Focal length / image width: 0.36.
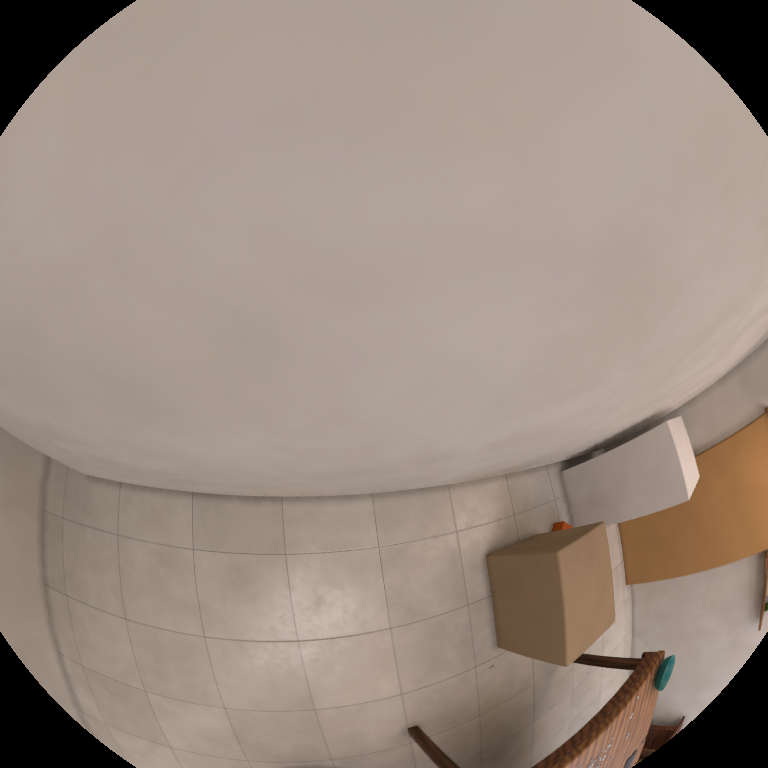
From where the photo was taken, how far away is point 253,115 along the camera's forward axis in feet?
0.23

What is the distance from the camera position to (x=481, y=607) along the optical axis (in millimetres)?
992

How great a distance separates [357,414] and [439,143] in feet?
1.03

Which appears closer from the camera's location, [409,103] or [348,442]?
[409,103]

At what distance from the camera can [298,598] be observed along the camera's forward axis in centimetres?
83.5

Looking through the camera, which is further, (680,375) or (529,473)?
(529,473)

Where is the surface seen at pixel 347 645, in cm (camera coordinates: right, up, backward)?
(-15.2, -108.7, -77.0)

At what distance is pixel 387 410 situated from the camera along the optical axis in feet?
1.19

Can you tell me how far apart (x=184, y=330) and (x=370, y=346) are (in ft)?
0.52

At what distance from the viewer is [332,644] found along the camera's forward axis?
2.485 ft

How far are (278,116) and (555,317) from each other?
0.27 metres

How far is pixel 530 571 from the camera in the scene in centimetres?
85.3

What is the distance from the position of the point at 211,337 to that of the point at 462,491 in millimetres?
1370

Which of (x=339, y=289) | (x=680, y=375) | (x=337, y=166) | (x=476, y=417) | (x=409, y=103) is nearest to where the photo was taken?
(x=409, y=103)

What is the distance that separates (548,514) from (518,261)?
5.820 ft

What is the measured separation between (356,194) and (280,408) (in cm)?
26.2

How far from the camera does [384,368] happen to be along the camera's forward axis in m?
0.27

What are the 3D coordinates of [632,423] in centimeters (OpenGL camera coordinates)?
(132.0, -21.0, -103.1)

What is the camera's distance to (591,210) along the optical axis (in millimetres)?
122

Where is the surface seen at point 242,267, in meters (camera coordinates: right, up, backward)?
(-0.087, 0.072, -0.144)

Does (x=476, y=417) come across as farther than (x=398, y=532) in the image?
No

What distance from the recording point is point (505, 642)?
0.83 metres

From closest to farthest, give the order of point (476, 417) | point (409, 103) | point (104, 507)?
point (409, 103), point (476, 417), point (104, 507)
